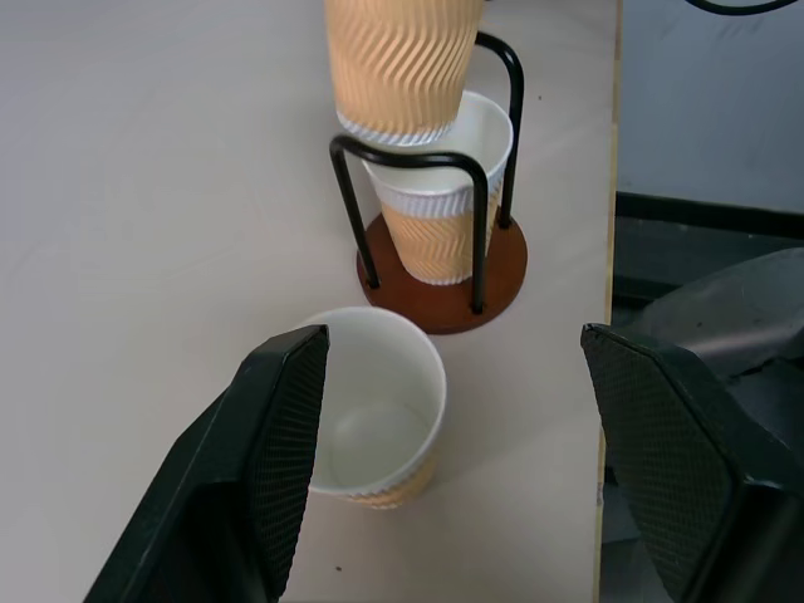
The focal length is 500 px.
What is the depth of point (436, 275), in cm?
28.7
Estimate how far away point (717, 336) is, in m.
0.44
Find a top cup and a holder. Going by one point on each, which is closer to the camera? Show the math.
Top cup: at (400, 53), depth ≈ 16.8 cm
Holder: at (436, 308), depth ≈ 29.1 cm
Depths: 16.8 < 29.1
Closer to the camera: top cup
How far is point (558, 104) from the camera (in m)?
0.37
